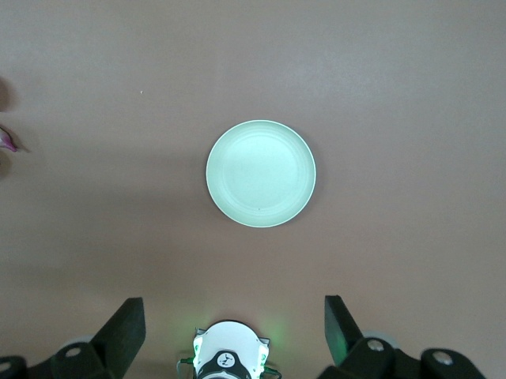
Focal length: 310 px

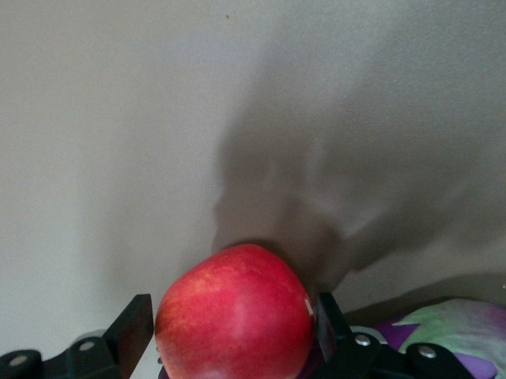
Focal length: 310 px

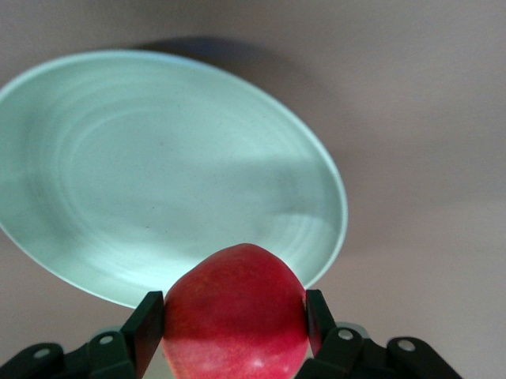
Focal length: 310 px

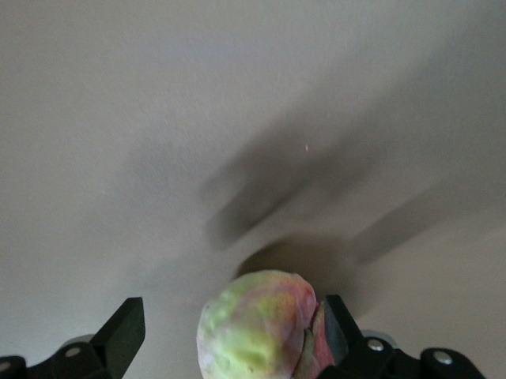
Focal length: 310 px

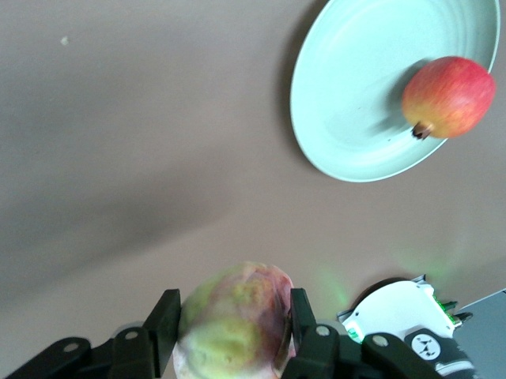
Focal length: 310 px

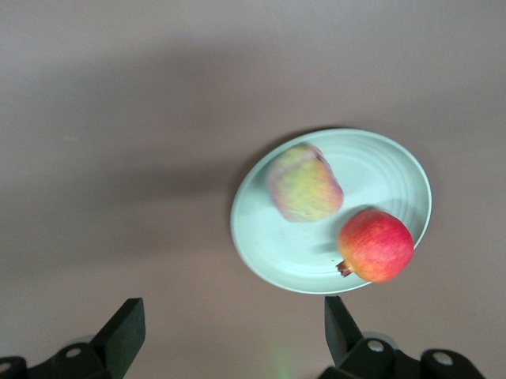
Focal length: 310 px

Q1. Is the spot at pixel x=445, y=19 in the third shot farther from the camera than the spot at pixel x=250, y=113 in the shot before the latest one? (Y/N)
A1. N

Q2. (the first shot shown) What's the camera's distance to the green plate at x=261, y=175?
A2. roughly 0.645 m

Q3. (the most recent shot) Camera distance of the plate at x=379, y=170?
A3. roughly 0.338 m

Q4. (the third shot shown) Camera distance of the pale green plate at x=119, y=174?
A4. roughly 0.198 m

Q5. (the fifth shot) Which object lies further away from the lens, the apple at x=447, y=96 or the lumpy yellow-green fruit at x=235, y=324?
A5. the apple

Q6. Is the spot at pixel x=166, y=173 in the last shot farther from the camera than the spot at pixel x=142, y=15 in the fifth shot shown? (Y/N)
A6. Y

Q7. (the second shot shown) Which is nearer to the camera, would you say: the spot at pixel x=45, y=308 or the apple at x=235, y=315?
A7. the apple at x=235, y=315

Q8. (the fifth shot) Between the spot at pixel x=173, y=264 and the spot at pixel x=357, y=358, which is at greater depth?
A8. the spot at pixel x=173, y=264

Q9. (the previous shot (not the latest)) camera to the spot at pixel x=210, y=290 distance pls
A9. roughly 0.150 m

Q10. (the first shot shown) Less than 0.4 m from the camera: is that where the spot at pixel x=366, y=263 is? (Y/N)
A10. N

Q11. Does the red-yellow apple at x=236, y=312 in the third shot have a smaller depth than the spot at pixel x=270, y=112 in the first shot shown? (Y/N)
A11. Y

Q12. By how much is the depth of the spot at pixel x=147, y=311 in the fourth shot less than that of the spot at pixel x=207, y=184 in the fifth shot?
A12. 0.126 m

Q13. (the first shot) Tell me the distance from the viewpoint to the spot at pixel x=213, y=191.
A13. roughly 0.645 m

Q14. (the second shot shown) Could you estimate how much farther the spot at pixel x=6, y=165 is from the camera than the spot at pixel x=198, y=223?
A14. roughly 0.032 m

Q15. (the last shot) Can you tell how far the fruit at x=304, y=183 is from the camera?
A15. roughly 0.266 m

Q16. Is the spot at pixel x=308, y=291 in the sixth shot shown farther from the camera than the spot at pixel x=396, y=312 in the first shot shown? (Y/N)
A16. N

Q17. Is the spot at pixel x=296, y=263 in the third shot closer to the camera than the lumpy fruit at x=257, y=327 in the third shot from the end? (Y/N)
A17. N

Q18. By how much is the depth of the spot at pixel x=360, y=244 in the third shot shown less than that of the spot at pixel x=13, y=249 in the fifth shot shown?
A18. 0.081 m

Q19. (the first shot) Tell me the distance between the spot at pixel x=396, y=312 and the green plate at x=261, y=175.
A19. roughly 0.455 m

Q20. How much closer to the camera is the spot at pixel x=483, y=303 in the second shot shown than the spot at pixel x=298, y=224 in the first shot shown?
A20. 0.535 m

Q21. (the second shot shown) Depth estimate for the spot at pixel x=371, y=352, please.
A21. roughly 0.100 m

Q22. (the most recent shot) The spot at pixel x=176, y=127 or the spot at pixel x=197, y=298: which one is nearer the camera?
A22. the spot at pixel x=176, y=127

